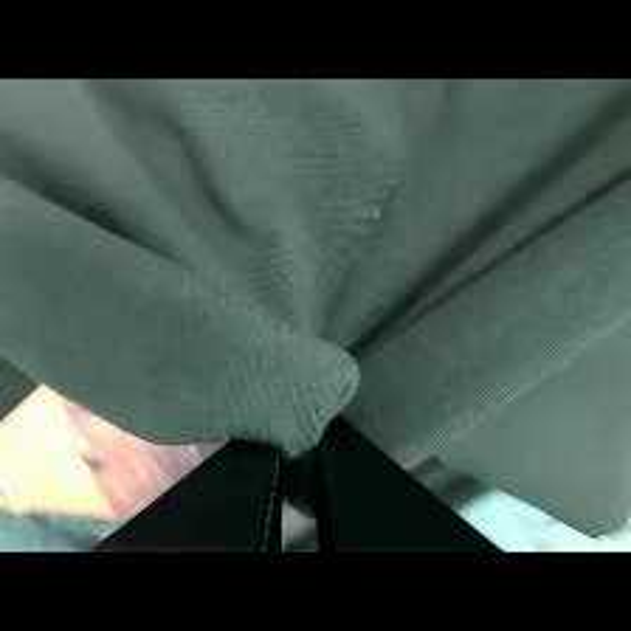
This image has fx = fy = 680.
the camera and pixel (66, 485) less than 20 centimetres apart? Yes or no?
no
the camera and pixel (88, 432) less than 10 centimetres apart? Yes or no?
no
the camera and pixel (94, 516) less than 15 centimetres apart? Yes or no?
no
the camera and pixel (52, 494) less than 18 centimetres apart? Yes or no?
no
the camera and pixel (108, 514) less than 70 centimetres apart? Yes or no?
yes
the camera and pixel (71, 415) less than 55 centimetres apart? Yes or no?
yes
